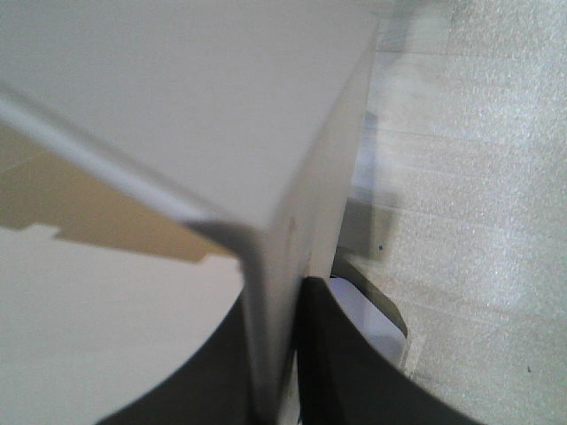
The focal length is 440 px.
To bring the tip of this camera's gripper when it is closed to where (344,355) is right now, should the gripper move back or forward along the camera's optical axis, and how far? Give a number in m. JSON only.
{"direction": "back", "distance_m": 0.042}

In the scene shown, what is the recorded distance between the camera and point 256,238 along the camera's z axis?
64mm

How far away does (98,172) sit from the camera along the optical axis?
0.069 metres

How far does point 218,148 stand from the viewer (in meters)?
0.079

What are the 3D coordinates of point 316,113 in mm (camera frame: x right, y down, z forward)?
(7, -19, 98)

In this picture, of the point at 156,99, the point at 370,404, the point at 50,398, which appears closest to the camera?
the point at 370,404

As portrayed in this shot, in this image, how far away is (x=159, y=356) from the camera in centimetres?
25.2

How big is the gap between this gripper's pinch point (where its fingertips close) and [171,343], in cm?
16.4

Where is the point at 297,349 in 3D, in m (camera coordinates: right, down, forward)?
(0.003, 0.032, 0.092)

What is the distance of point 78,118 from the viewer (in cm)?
7.9

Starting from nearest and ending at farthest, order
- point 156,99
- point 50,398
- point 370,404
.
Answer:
point 370,404 < point 156,99 < point 50,398

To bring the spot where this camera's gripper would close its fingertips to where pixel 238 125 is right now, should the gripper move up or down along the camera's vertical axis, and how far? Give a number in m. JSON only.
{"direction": "up", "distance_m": 0.044}

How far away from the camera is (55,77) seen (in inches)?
3.20

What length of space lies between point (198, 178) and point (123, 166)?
0.011m

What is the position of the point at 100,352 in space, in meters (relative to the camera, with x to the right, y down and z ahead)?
(-0.103, 0.087, 0.248)

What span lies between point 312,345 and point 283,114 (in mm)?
47

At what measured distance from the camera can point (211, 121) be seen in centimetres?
8.4

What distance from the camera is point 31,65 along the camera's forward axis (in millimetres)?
80

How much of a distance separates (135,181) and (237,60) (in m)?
0.048

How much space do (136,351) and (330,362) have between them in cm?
20.8

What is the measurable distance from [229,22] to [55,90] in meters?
0.049

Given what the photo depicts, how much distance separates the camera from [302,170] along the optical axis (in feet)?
0.278

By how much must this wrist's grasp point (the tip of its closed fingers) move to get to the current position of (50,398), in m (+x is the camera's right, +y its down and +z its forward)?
(-0.122, 0.074, 0.109)

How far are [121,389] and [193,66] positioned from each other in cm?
20.3

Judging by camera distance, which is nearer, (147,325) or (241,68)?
(241,68)

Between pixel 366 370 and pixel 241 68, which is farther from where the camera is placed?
pixel 241 68
